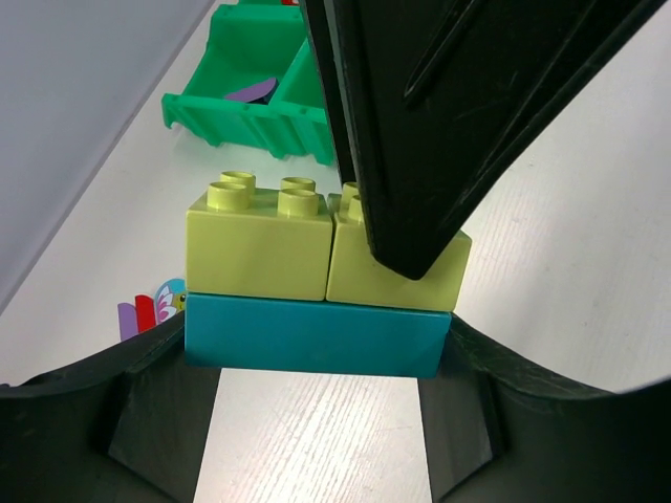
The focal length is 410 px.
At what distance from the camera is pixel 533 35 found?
0.067 meters

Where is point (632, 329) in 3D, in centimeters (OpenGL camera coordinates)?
(21.0, -5.0, -28.1)

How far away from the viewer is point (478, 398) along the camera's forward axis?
0.239ft

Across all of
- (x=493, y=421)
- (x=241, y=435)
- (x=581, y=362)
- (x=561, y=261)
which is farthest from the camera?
(x=241, y=435)

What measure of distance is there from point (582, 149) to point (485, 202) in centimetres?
9.1

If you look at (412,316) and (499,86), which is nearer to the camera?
(499,86)

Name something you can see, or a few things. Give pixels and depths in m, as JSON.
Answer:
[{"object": "purple lego", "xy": [251, 91], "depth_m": 0.434}, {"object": "teal brick", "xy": [261, 336], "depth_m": 0.097}]

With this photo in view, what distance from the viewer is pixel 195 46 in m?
0.553

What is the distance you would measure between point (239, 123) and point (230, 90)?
12.9 cm

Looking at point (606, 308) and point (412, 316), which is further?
point (606, 308)

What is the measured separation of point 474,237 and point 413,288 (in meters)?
0.264

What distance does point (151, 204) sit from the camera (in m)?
0.463

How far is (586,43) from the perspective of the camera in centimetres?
6.6

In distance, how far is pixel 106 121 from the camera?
0.539m

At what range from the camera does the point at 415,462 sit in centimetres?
29.0

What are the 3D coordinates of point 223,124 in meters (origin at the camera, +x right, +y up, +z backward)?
(-0.108, 0.135, -0.411)

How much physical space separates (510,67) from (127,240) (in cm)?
46.2

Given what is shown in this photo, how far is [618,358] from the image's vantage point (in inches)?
10.93
